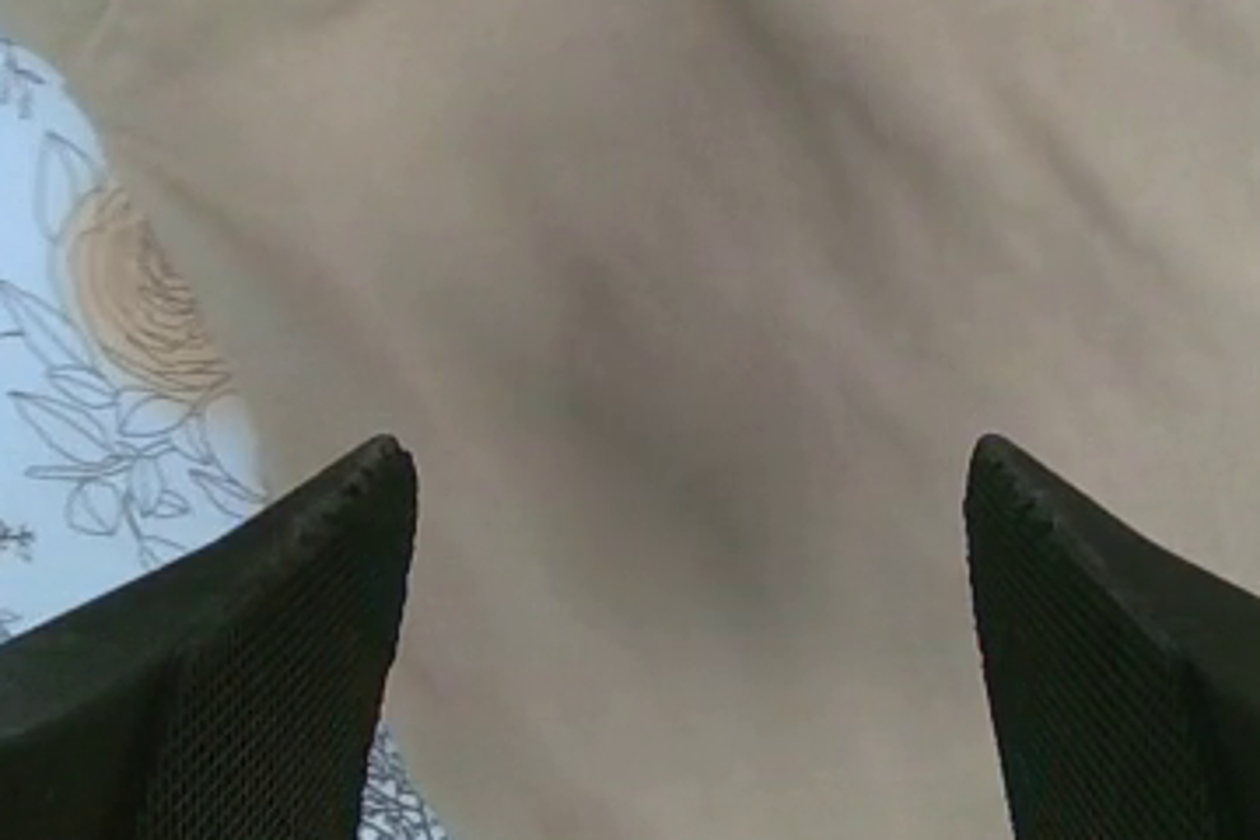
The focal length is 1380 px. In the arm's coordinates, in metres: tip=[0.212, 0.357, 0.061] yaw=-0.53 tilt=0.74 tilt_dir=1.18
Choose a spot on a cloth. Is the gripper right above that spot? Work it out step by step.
Cloth: pixel (684, 64)
Going straight down, the gripper lands at: (728, 385)
Offset right in the image ≈ -0.006 m
Offset up in the image ≈ 0.043 m
Image right, in the arm's axes = (cos(yaw), sin(yaw)) = (cos(-0.53), sin(-0.53)) = (0.863, -0.506)
Image up, in the arm's axes = (-sin(yaw), cos(yaw)) = (0.506, 0.863)
Move = offset right × image right + offset up × image up = -0.006 × (0.863, -0.506) + 0.043 × (0.506, 0.863) = (0.017, 0.040) m
New position = tip + move = (0.212, 0.357) + (0.017, 0.040) = (0.229, 0.397) m
Distance to move = √(0.017² + 0.040²) = 0.043 m
Lined up (within 0.02 m)? 0.043 ≥ 0.02, so no
